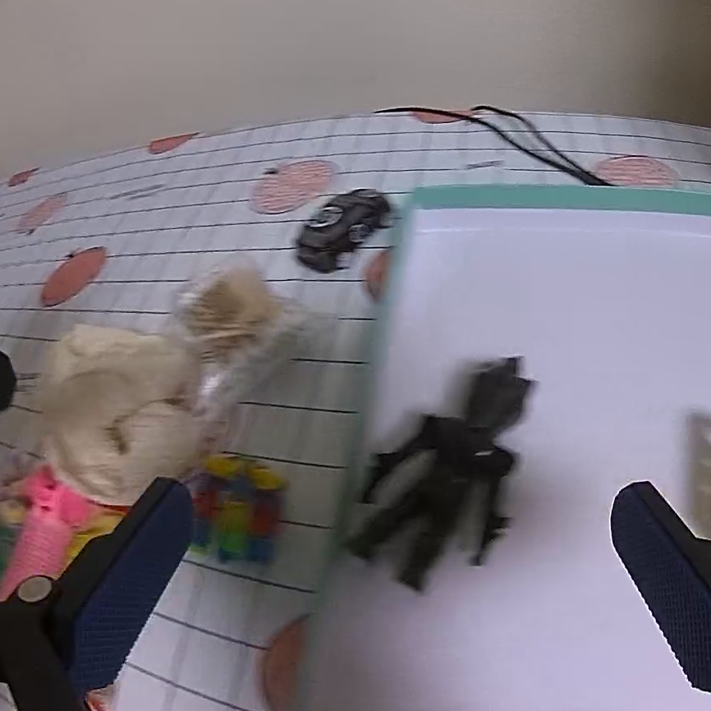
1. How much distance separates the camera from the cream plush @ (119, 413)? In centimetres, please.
20.6 cm.
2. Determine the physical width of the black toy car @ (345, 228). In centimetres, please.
3.4 cm.
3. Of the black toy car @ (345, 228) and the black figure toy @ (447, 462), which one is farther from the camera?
The black toy car.
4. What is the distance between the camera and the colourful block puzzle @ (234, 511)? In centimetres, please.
16.8 cm.
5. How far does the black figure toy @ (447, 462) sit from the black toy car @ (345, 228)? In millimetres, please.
150 mm.
